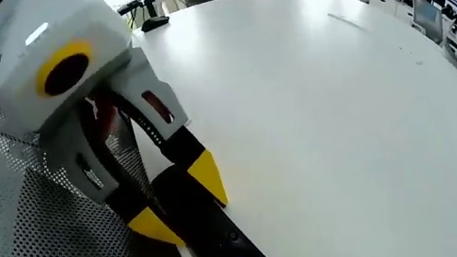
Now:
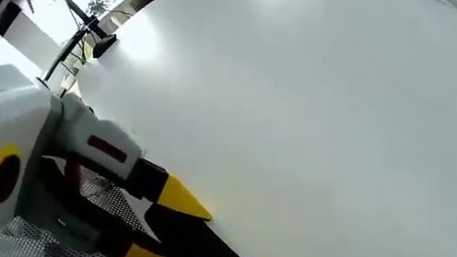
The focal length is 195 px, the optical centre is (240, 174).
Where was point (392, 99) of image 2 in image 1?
[403, 151]
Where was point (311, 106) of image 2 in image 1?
[338, 136]
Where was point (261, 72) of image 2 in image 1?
[301, 95]
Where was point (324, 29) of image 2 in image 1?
[362, 78]
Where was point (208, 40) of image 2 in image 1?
[260, 54]
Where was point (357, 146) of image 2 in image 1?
[367, 179]
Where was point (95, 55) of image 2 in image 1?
[143, 29]
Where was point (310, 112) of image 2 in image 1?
[335, 140]
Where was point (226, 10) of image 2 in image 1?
[281, 33]
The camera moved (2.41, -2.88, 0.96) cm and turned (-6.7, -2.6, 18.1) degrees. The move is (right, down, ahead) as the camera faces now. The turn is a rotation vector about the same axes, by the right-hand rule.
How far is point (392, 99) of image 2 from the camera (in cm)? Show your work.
Match in image 1: (403, 151)
Lens distortion: too large to triangulate
Depth ≈ 13.7 cm
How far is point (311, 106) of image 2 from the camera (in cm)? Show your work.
Match in image 1: (338, 136)
Lens distortion: too large to triangulate
Depth ≈ 15.8 cm
